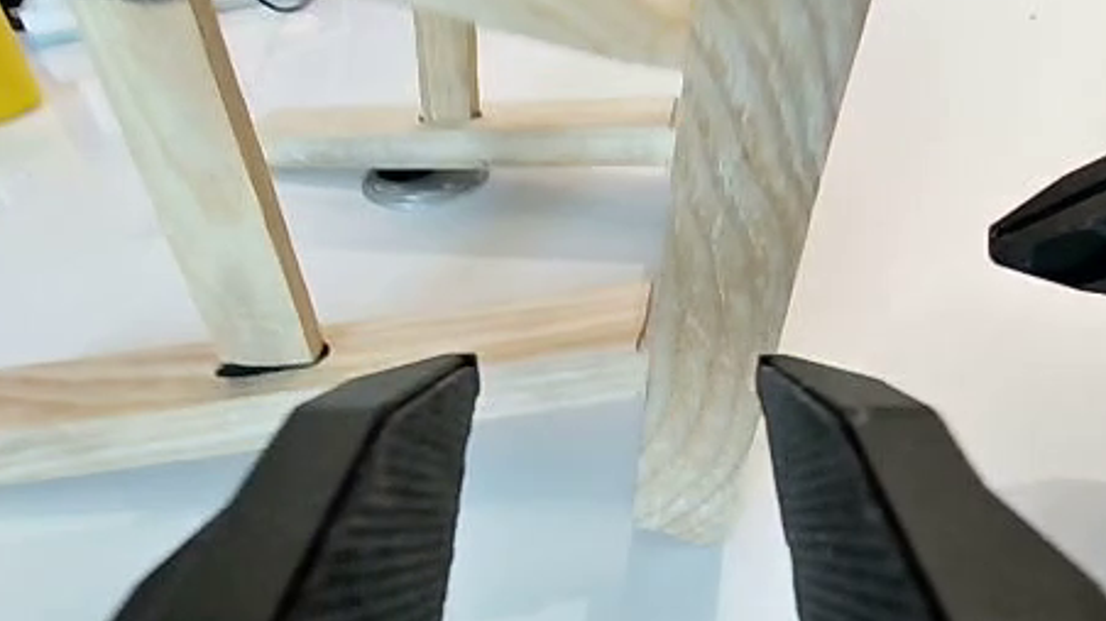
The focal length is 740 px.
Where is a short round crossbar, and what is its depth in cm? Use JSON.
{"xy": [189, 152], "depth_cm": 16.8}
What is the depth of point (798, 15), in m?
0.113
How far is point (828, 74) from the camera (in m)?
0.118
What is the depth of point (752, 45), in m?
0.116
